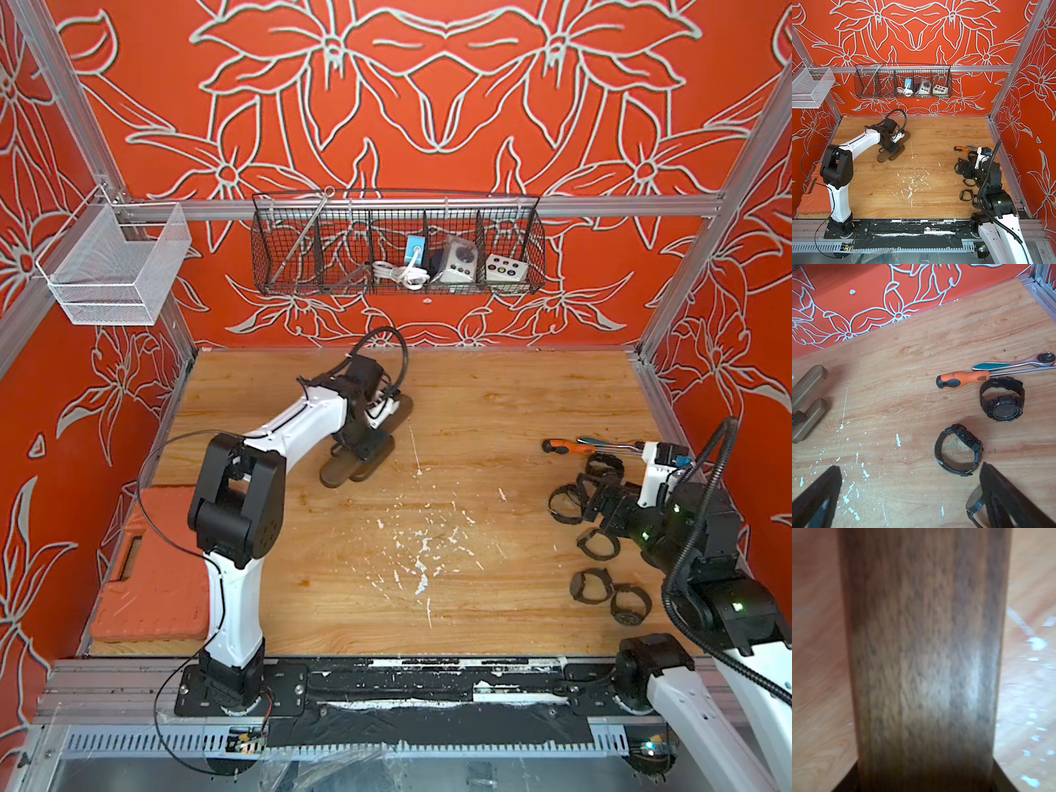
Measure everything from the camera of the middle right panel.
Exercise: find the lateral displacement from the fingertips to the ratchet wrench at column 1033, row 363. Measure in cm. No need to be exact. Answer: My estimate is 24 centimetres to the right.
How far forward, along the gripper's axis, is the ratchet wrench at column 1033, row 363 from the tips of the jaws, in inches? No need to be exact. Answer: Looks like 9 inches.
